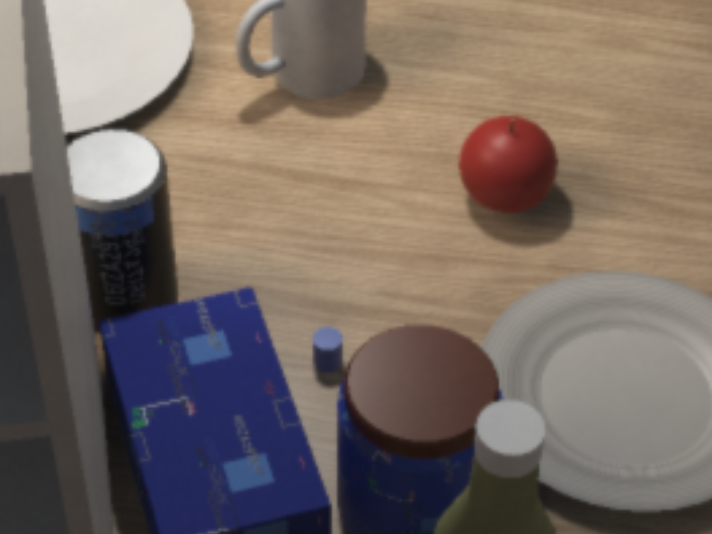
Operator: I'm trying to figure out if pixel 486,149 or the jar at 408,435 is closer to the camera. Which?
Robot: the jar at 408,435
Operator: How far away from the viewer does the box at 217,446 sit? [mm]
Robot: 997 mm
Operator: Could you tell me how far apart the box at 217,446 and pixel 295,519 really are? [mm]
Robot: 63 mm
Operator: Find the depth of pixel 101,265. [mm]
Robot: 1073 mm
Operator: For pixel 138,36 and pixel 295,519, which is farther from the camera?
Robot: pixel 138,36
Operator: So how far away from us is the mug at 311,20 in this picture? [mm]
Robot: 1221 mm
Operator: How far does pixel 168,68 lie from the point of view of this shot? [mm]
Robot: 1269 mm
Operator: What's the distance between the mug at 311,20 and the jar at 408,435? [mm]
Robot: 383 mm
